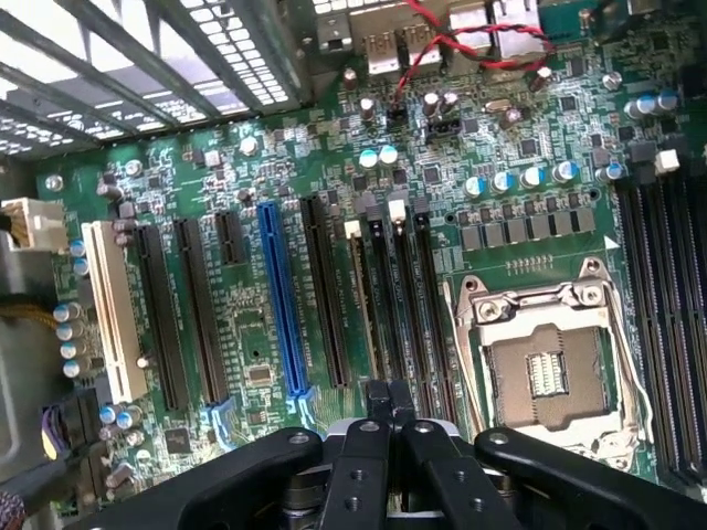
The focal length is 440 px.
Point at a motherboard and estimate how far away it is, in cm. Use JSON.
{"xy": [259, 267], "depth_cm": 21.0}
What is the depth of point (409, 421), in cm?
12.2
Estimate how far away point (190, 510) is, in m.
0.08
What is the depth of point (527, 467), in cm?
9.4
